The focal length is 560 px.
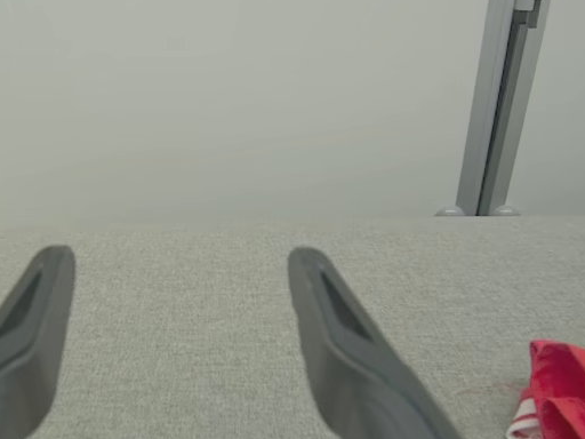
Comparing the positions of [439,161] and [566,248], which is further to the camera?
[439,161]

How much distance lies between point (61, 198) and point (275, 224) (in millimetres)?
444

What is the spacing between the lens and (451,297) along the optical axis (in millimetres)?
364

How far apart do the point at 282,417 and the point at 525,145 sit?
62.8 cm

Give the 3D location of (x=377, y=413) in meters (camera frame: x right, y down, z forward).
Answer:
(0.011, 0.025, 0.075)

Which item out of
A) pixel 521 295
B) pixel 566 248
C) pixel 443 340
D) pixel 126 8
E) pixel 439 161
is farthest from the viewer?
pixel 439 161

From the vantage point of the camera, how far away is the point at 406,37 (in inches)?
27.98

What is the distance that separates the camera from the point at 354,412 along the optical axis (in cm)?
7.9

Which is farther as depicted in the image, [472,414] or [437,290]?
[437,290]

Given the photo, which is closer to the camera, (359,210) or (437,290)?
(437,290)

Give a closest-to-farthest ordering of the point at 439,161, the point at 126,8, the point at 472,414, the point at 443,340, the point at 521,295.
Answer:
the point at 472,414 < the point at 443,340 < the point at 521,295 < the point at 126,8 < the point at 439,161

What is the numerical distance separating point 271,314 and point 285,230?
13.2cm

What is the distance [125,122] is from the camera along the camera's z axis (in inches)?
28.89

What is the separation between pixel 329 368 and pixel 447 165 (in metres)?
0.74

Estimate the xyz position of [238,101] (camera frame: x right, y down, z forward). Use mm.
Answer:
(-71, -155, 730)

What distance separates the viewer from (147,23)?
2.230 ft

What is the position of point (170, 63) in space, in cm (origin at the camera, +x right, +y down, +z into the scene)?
(-15.5, -20.0, 70.3)

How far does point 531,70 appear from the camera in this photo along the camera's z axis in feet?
2.43

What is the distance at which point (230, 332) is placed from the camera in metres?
0.33

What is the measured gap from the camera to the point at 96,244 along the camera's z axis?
1.452ft

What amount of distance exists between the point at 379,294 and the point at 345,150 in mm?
425

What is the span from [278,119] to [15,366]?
27.20 inches

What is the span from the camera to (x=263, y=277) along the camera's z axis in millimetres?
387
